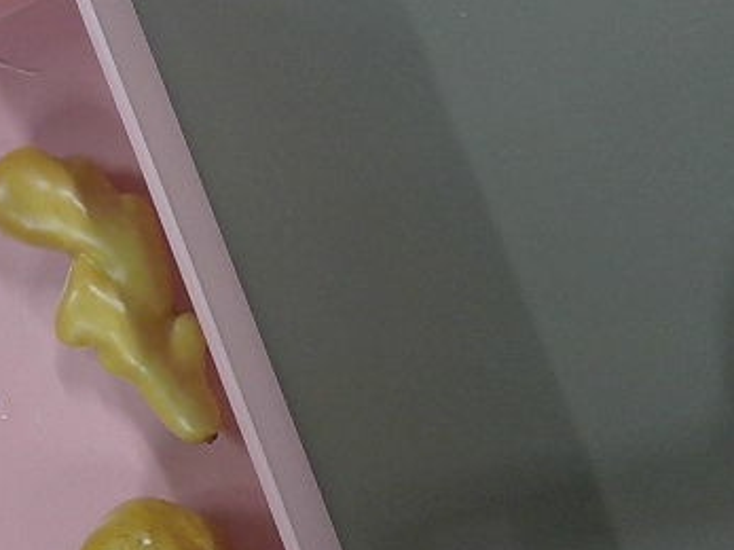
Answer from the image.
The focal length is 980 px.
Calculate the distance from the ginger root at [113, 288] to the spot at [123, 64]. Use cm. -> 9.3 centimetres
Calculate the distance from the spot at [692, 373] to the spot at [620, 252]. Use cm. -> 5.2 centimetres
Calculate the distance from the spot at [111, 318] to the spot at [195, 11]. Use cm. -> 12.7 centimetres
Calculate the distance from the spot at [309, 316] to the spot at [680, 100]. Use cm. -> 16.0 centimetres
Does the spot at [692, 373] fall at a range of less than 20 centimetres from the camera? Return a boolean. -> False
